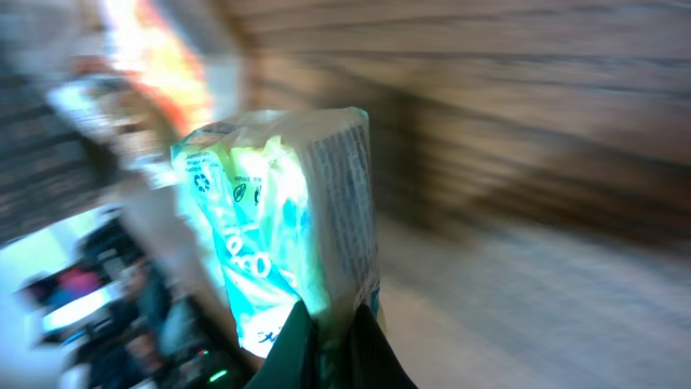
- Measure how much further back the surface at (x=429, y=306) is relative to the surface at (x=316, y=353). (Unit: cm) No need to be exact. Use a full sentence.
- The extra depth of the surface at (x=429, y=306) over the surface at (x=316, y=353) is 5 cm.
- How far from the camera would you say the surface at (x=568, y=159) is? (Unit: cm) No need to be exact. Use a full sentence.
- The z-distance from the camera to the surface at (x=568, y=159) is 7 cm.
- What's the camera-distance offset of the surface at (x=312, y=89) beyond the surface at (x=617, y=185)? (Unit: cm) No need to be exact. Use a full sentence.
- The camera's distance to the surface at (x=312, y=89) is greater than its distance to the surface at (x=617, y=185) by 5 cm.
